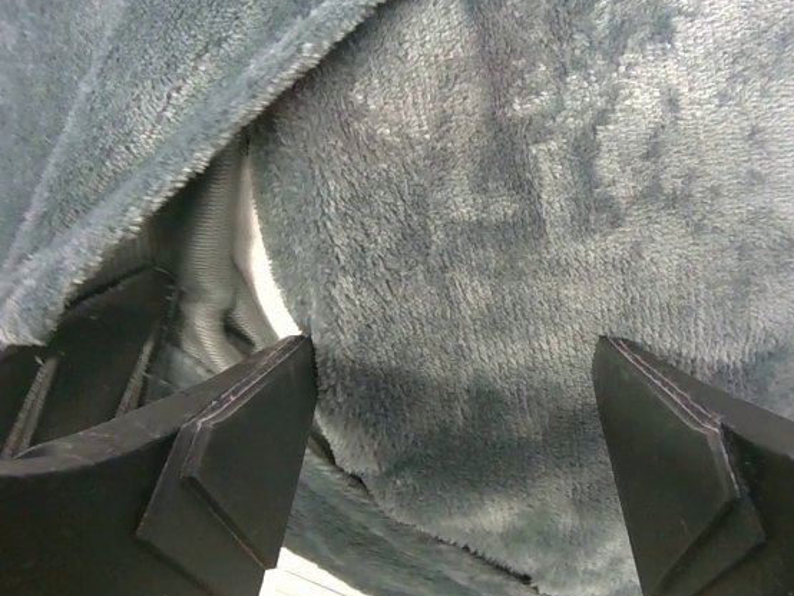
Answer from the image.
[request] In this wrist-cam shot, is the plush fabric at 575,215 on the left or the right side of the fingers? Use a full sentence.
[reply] The plush fabric at 575,215 lies to the gripper's right.
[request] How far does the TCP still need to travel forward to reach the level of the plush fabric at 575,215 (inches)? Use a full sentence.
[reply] Along where the gripper points, the separation between its tips and the plush fabric at 575,215 is 0.7 in.
